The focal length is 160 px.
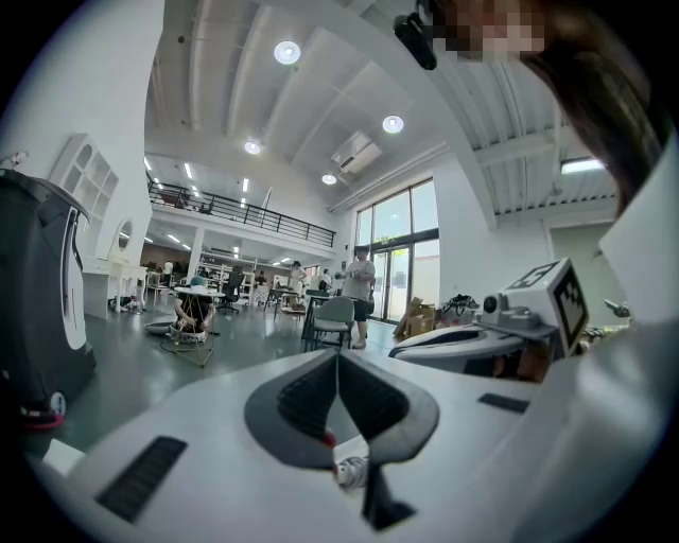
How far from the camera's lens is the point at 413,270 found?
157.83 inches

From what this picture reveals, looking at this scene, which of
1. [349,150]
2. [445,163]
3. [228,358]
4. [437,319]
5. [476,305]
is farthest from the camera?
[349,150]

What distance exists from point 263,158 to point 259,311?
17.322 ft

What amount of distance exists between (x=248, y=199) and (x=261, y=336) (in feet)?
20.85

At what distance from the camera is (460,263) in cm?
278.0

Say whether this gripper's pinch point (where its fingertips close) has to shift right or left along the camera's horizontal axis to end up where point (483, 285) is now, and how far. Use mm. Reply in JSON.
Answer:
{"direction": "right", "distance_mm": 2704}

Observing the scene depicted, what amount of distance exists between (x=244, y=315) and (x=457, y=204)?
5394 millimetres

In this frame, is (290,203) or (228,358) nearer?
(228,358)

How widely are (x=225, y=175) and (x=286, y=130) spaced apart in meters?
2.85

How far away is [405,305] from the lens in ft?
13.26

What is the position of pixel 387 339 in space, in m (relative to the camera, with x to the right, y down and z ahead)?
(0.923, 1.276, 2.773)

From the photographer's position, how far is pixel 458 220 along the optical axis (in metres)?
2.87

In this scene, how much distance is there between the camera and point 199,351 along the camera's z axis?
1.22 m

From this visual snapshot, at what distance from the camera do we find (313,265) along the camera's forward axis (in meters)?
7.00

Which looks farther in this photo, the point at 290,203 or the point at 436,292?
the point at 290,203

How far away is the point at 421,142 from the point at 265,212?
5402 mm

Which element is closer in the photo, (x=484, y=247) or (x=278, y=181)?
(x=484, y=247)

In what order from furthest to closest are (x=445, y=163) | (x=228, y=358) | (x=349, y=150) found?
1. (x=349, y=150)
2. (x=445, y=163)
3. (x=228, y=358)

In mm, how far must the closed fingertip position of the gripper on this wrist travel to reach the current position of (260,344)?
2257

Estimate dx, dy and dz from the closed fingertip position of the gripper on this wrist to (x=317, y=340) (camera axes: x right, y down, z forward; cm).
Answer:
(-30.2, 95.5, 208.8)

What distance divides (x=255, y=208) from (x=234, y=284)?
3.00 meters

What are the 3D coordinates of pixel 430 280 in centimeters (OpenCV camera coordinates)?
(224.0, 22.0, 357.9)

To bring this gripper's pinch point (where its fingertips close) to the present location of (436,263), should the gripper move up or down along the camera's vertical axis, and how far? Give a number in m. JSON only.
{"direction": "up", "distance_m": 0.245}

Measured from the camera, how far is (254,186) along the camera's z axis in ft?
17.69

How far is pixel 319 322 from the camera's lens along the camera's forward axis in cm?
173.1

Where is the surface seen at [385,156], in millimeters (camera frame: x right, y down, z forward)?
(1511, -3668, 4339)

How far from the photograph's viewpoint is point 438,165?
3257 millimetres
